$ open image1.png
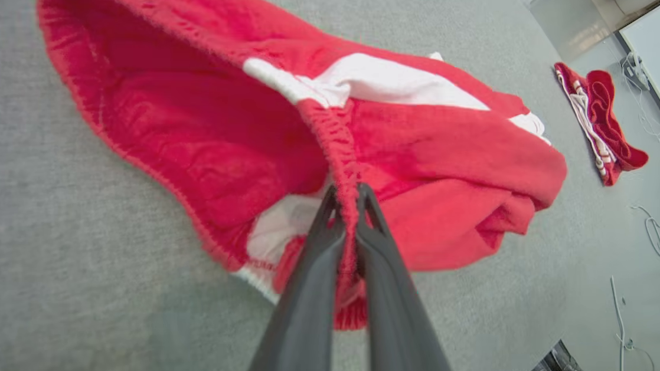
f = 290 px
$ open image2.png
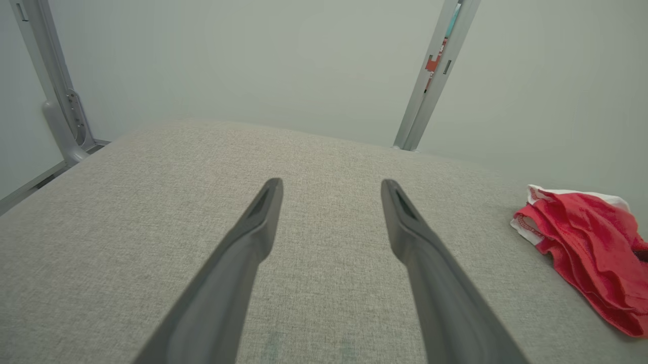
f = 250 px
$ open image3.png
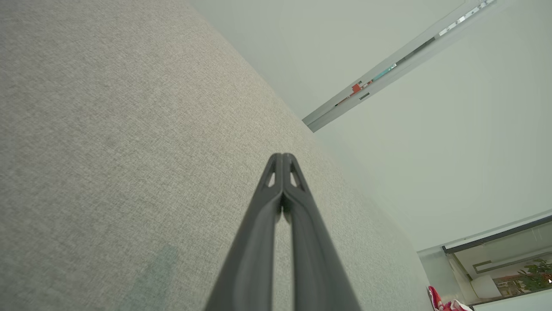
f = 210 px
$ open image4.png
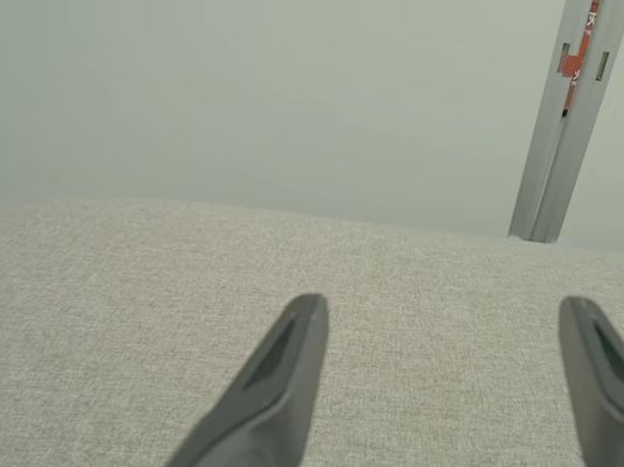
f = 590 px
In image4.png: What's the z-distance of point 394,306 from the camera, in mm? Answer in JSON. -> {"result_mm": 358}
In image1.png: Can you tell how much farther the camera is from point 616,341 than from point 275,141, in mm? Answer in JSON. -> {"result_mm": 771}
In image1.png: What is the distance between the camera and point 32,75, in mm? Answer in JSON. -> {"result_mm": 114}
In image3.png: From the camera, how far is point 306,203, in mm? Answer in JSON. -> {"result_mm": 73}
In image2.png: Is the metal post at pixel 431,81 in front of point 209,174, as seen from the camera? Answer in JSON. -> {"result": false}
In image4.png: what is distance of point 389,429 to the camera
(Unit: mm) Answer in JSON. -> {"result_mm": 264}
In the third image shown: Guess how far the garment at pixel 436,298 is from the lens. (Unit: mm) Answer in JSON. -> {"result_mm": 512}
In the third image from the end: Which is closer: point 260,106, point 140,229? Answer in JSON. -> {"result": "point 140,229"}
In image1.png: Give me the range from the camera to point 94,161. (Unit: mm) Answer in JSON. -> {"result_mm": 116}
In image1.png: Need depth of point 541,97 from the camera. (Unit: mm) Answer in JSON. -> {"result_mm": 346}
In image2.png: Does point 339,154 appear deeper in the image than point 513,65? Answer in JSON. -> {"result": false}
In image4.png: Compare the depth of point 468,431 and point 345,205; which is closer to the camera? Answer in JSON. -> {"result": "point 468,431"}
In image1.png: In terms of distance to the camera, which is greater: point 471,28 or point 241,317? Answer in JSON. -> {"result": "point 471,28"}
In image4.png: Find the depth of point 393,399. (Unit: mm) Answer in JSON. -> {"result_mm": 282}
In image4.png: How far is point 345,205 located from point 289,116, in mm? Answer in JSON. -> {"result_mm": 137}
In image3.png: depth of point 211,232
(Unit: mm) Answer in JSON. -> {"result_mm": 178}
